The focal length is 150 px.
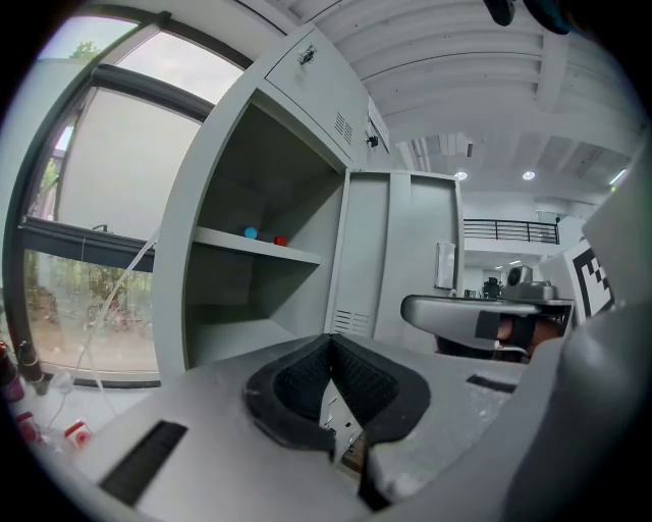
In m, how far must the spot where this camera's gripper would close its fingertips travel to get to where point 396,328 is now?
0.215

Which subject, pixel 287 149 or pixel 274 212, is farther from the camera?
pixel 274 212

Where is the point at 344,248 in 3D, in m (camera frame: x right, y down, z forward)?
(0.037, -0.023, 0.327)

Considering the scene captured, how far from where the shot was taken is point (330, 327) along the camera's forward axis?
31.2 cm

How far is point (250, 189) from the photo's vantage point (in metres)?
0.524

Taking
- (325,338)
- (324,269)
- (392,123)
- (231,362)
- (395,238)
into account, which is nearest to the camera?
(231,362)

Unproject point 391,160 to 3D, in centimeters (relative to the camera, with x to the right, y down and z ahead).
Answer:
(29.7, -45.6, 61.0)

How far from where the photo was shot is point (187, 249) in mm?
118

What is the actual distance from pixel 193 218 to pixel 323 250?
27.2cm

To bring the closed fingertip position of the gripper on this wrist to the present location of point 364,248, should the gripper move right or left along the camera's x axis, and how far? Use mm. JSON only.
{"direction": "right", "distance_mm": 68}

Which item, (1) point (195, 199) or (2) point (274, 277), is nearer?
(1) point (195, 199)

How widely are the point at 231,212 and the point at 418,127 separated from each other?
1857mm

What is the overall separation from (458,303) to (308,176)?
0.443 metres

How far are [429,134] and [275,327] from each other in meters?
2.081

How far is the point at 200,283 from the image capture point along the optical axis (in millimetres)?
422

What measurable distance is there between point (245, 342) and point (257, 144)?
45.4cm

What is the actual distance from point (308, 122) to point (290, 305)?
416 millimetres

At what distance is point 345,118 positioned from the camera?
1.011 feet

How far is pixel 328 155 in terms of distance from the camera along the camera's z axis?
11.27 inches

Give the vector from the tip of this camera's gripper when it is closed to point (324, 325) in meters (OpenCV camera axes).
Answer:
(-0.014, 0.085, 0.194)

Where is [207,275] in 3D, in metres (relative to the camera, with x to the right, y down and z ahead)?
(-0.405, 0.056, 0.441)

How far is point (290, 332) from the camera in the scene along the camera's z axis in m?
0.388

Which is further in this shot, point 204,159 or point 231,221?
point 231,221

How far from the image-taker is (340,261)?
12.73 inches

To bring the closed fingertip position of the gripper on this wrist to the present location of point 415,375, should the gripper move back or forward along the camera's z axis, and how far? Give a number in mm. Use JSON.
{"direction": "back", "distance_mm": 58}

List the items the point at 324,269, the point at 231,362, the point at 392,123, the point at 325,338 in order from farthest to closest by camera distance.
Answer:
the point at 392,123 → the point at 324,269 → the point at 325,338 → the point at 231,362

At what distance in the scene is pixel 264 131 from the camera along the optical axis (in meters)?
0.242
